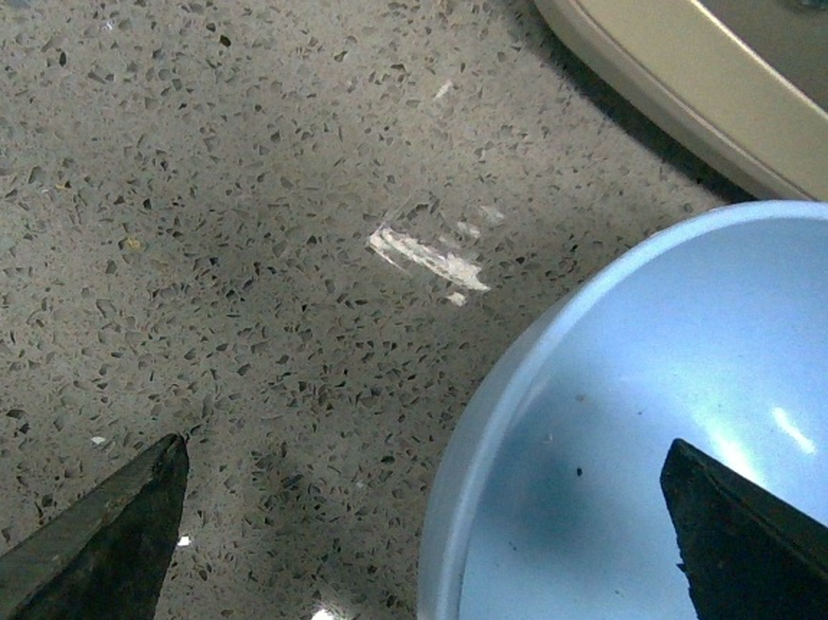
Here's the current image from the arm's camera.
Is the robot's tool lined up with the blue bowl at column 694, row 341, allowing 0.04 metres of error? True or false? false
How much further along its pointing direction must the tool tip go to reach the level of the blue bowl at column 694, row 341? About 1.4 inches along the axis.
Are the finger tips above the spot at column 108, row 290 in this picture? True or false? False.
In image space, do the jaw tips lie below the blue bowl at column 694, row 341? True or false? True.
